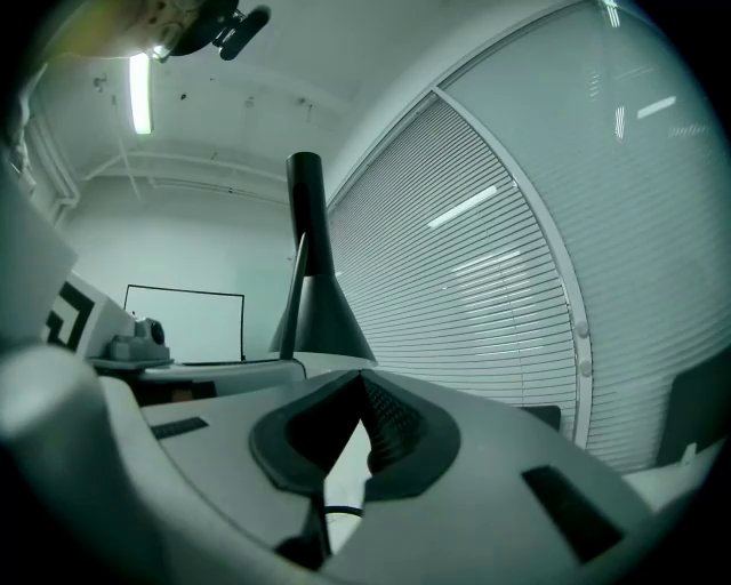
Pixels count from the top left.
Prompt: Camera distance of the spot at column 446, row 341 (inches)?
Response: about 21.1 in

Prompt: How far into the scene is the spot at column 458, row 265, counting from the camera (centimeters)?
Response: about 52.3 cm

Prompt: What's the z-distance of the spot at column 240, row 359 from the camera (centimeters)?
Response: about 125.7 cm

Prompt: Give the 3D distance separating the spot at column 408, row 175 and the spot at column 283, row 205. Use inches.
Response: about 88.6 in

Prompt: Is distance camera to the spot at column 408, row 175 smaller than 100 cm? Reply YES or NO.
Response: YES

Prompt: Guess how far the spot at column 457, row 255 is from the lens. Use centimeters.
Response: about 52.6 cm

